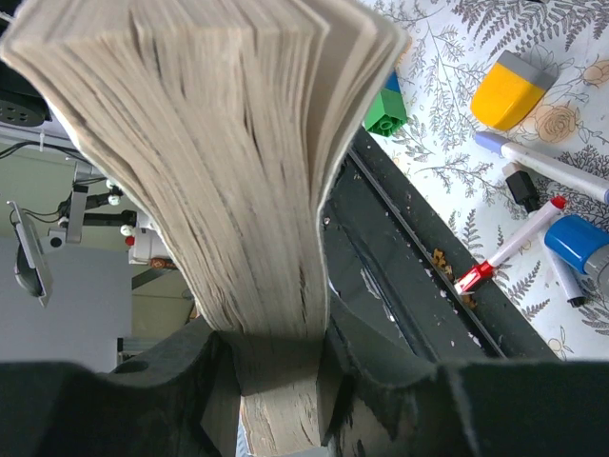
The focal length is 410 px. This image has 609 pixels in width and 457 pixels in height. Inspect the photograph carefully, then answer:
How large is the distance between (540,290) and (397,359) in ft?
0.902

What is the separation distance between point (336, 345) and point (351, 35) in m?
0.059

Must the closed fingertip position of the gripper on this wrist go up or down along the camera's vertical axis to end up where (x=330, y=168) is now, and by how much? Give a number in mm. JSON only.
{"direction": "up", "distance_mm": 32}

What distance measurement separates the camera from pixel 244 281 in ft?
0.301

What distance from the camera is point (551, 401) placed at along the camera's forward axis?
32mm

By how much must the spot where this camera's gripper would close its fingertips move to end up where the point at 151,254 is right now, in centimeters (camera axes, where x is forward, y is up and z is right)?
(79.0, -4.1, -34.7)

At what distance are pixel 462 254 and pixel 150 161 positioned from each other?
34.8 centimetres

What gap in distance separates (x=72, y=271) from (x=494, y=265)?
8.905 ft

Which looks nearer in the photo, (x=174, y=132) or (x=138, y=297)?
(x=174, y=132)

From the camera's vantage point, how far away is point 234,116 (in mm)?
74

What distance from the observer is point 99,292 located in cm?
249.3

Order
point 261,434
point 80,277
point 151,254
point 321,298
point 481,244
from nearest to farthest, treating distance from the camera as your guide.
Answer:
1. point 321,298
2. point 261,434
3. point 481,244
4. point 151,254
5. point 80,277

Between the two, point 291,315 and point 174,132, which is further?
point 291,315

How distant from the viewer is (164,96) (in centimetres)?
7.1

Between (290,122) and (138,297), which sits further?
(138,297)

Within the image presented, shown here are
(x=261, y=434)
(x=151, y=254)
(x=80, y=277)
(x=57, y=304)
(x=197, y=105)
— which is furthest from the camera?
(x=80, y=277)

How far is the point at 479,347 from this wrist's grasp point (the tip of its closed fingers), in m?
0.250

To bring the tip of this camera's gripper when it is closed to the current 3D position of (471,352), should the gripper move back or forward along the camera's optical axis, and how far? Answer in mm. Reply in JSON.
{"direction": "forward", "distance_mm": 193}

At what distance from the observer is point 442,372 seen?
0.114 ft

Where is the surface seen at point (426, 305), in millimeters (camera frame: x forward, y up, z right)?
(389, -71, 113)

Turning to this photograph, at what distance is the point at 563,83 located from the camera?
0.310 meters

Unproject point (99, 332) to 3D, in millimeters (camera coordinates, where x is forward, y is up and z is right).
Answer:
(2300, -603, -1188)

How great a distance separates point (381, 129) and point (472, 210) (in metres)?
0.151

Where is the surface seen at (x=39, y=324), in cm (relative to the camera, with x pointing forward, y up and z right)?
(214.6, -52.3, -144.8)

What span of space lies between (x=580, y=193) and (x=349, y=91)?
0.278 meters

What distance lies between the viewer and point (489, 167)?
35.3 centimetres

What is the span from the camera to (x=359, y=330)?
3.65 inches
